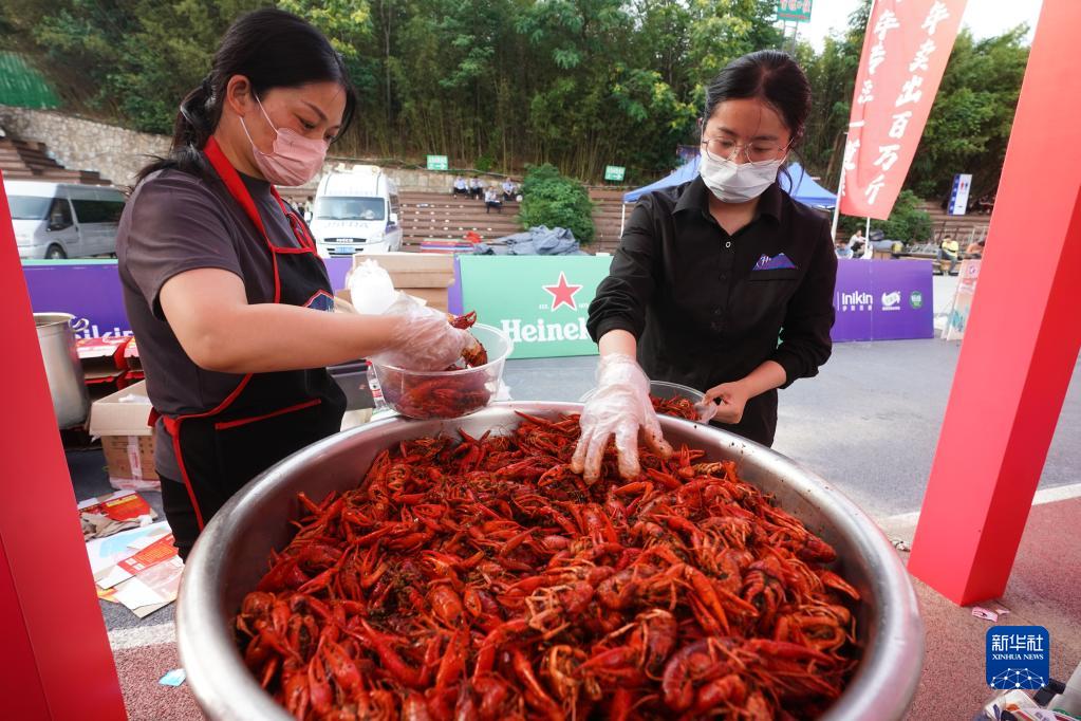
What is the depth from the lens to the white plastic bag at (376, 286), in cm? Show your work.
Edges: (357, 264), (383, 313)
Actual size across the view: about 19.6 cm
Apparent size = sqrt((383 - 357)^2 + (313 - 264)^2) = 55 px
Focal length: about 540 px
Depth = focal length * actual size / apparent size = 540 * 19.6 / 55 = 192.4 cm
